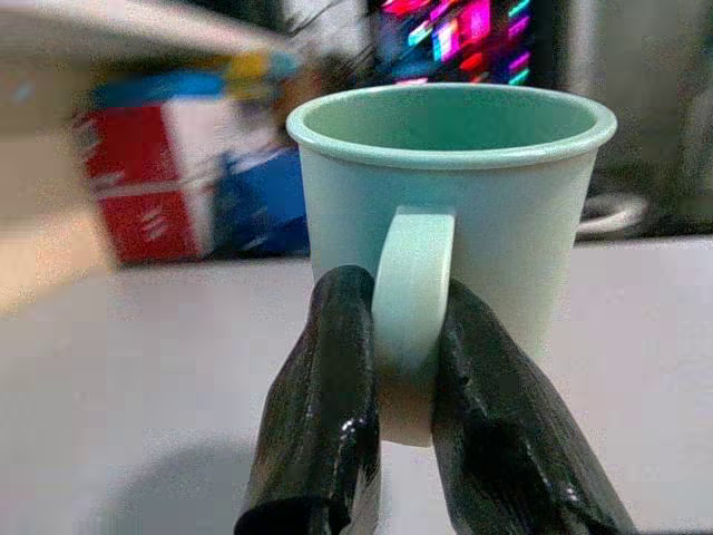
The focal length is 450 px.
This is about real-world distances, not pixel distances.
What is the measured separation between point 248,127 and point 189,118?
0.589 ft

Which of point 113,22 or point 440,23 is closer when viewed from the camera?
point 113,22

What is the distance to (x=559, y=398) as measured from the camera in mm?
64

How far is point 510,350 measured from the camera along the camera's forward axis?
0.216 ft

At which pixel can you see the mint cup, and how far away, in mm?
(452, 211), 93 mm

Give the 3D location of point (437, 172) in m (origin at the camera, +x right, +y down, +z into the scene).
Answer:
(0.016, -0.018, 0.089)

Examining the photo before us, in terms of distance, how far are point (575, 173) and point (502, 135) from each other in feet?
0.188

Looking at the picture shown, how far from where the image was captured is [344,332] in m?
0.069

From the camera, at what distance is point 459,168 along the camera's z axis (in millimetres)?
88

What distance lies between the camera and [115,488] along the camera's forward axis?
23.6 cm

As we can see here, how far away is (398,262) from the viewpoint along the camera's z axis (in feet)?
0.255

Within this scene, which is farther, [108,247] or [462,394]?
[108,247]

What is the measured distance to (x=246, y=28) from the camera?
834mm

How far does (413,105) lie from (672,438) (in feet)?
0.684

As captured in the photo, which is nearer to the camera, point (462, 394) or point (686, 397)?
point (462, 394)

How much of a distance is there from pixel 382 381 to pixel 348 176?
48 mm

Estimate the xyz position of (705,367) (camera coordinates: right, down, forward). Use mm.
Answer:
(211, 63, 271)

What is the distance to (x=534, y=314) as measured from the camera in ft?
0.398
